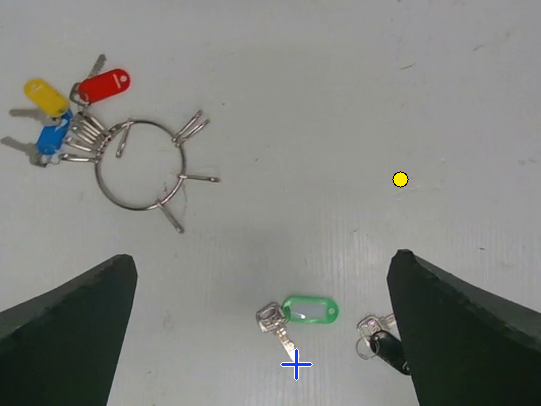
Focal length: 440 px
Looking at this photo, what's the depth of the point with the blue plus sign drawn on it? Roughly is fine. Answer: 0.38 meters.
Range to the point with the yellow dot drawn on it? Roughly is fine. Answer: 0.39 meters.
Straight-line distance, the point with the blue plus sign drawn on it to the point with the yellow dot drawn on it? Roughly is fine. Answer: 0.19 meters.
